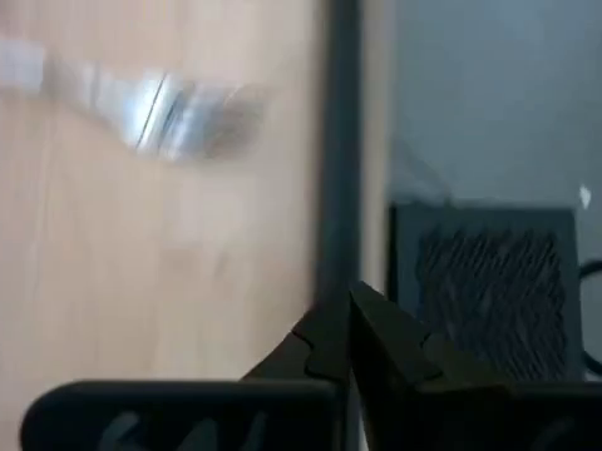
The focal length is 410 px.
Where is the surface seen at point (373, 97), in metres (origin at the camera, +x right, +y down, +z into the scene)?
(0.030, -0.053, 0.168)

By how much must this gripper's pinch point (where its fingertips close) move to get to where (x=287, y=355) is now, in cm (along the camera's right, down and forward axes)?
(-1.4, 0.2, -4.3)

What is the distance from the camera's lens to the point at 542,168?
1142 millimetres

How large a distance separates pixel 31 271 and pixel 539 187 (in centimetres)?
125.6

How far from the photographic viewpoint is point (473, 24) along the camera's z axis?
1152mm

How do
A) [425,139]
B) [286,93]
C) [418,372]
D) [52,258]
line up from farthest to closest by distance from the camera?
[425,139] → [286,93] → [52,258] → [418,372]

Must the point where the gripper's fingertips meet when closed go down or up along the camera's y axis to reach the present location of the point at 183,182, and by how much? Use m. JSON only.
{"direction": "up", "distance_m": 0.037}

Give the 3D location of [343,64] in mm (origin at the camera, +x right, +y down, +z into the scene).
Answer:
(18, -68, 170)

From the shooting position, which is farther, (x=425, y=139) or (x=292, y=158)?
(x=425, y=139)

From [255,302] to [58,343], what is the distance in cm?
7.7

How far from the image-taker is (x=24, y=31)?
0.17 metres

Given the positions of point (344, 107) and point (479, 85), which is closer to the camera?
point (344, 107)

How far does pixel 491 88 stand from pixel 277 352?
1274 mm

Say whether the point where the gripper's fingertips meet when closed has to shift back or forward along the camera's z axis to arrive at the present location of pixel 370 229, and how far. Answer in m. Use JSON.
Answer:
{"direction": "forward", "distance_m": 0.054}

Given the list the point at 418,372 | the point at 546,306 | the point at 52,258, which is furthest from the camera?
the point at 546,306

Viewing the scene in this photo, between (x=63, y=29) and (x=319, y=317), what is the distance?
17.0 cm

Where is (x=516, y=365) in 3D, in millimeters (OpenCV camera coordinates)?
(255, 166, 474)

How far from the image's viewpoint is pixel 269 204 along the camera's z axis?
0.17 meters

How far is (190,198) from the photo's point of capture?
17.0cm

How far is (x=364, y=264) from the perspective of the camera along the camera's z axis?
0.16m

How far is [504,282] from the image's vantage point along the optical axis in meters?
0.48

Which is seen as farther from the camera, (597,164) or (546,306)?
(597,164)

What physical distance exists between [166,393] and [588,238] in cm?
137.5

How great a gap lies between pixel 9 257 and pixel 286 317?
0.11 metres

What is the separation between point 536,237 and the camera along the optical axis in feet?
1.62

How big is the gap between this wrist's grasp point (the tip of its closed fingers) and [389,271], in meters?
0.38

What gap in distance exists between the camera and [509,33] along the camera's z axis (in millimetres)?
1172
